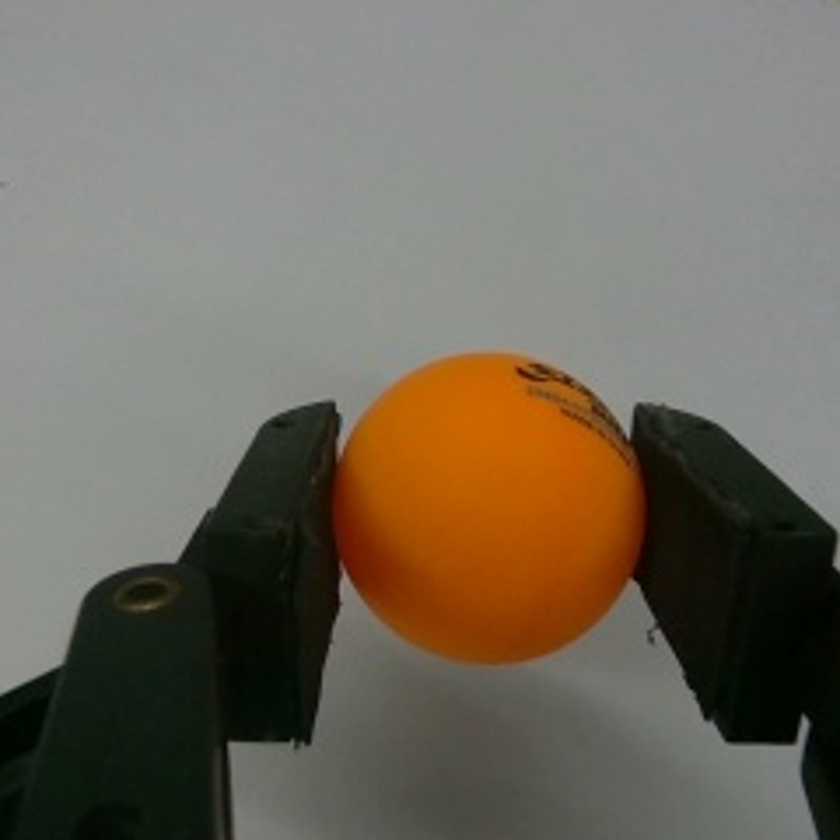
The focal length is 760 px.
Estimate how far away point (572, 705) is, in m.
0.14
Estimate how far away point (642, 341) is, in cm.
19.0
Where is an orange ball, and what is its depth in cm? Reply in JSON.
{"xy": [488, 502], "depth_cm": 7.7}
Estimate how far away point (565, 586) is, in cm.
7.9
